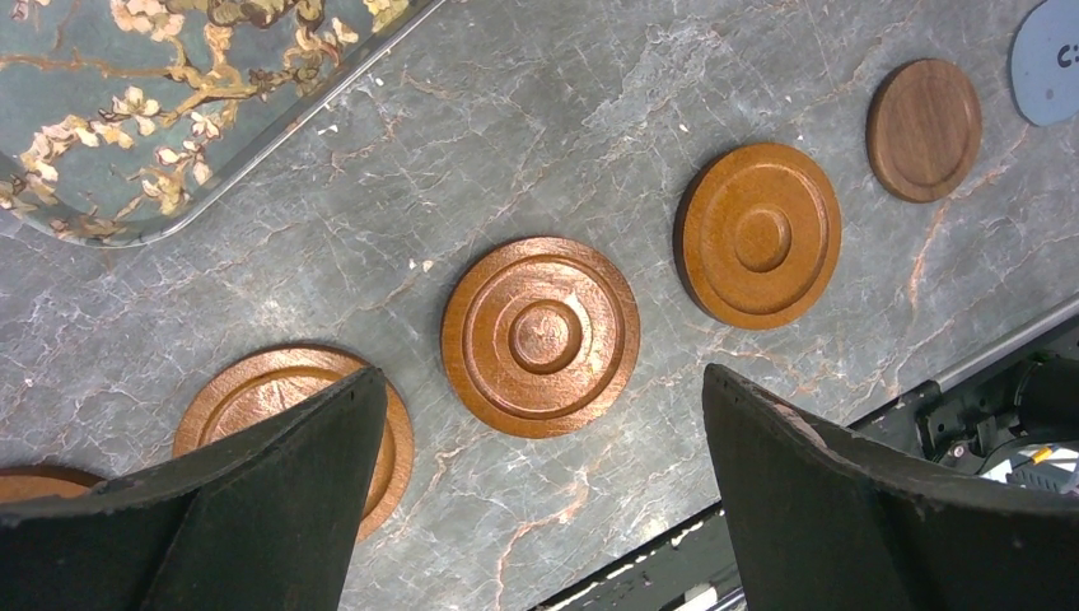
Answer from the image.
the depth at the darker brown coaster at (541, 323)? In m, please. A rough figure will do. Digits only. 0.30
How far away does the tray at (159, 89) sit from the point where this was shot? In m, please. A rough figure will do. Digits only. 0.24
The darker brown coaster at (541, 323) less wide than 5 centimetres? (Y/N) N
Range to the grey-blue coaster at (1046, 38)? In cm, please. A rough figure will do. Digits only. 37
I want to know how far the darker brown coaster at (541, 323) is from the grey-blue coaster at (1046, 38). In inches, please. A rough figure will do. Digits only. 16
